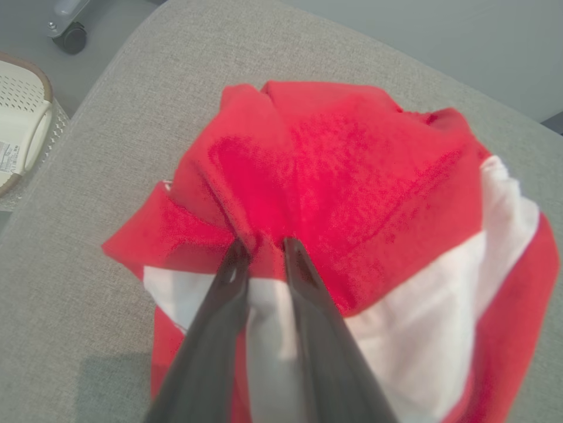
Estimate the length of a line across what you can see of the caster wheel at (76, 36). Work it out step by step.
Real span ≈ 6.3 cm
Endpoints: (61, 50), (85, 29)
Apparent span = sqrt((85 - 61)^2 + (50 - 29)^2) = 32 px
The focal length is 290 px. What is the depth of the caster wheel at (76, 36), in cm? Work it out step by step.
Distance = focal length * real span / apparent span = 290 * 6.3 / 32 = 57.1 cm
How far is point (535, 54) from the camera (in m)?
0.405
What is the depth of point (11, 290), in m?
0.163
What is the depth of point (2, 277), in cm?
16.4
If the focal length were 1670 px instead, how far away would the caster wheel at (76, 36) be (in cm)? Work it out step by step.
Distance = focal length * real span / apparent span = 1670 * 6.3 / 32 = 328.8 cm
